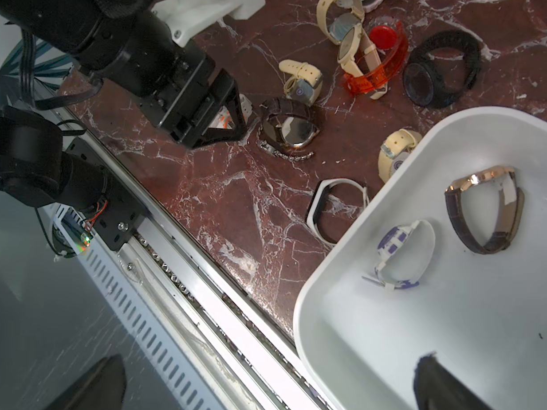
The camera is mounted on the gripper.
Input: Which lies at a shorter distance from the camera: point column 251, row 235 or the gold-cased brown-strap watch at column 486, row 211?
(A) the gold-cased brown-strap watch at column 486, row 211 (B) point column 251, row 235
Output: (A)
Input: Which lies at the greater depth: point column 120, row 243 or the white-and-purple watch at column 402, row 253?
(A) the white-and-purple watch at column 402, row 253 (B) point column 120, row 243
Output: (B)
Input: Figure out the depth difference between point column 102, row 255 and the closer point column 364, row 339
(A) 124 mm (B) 250 mm
Output: (A)
Input: Tell me the distance between the camera and the storage box at column 513, row 331.
(A) 115 mm (B) 169 mm (C) 250 mm
Output: (C)
Input: What's the camera's distance to point column 195, row 193?
(A) 189 mm (B) 93 mm (C) 384 mm (D) 779 mm
Output: (C)
Input: Work out how far point column 218, row 397 is from the camera's viewpoint.
(A) 315 mm (B) 148 mm (C) 461 mm (D) 216 mm
Output: (A)
Input: i need the depth for point column 153, row 25
(A) 958 mm (B) 444 mm (C) 206 mm (D) 96 mm
Output: (C)
Input: Determine the distance from the storage box at column 513, row 331 to the gold-cased brown-strap watch at column 486, row 211.
(A) 236 mm (B) 93 mm (C) 59 mm (D) 148 mm
Output: (B)
